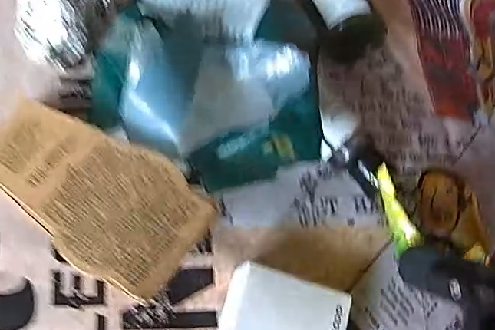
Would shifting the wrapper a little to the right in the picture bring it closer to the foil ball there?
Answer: no
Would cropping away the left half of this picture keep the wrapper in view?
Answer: yes
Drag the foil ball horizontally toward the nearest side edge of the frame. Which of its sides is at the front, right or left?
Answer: left
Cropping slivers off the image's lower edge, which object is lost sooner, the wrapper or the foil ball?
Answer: the wrapper
